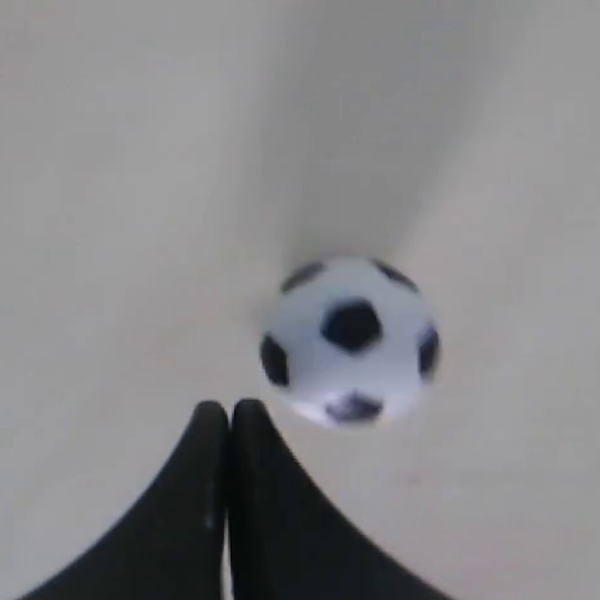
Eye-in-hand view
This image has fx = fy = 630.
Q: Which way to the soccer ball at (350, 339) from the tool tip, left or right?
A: right
